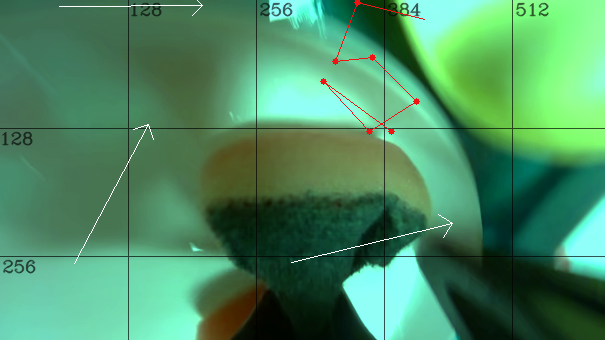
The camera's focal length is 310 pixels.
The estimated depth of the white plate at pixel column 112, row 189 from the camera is 3 inches.
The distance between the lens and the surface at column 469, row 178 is 5 inches.
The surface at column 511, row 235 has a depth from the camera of 5 inches.
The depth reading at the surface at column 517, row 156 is 5 inches.
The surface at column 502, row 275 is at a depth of 4 inches.
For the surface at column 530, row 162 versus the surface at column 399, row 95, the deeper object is the surface at column 530, row 162.
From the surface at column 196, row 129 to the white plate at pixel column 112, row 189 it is 1 inch.
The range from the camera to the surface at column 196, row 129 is 3 inches.
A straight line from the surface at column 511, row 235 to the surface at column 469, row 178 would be 2 inches long.
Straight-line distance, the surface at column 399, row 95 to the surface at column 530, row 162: 3 inches.
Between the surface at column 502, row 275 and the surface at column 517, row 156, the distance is 2 inches.
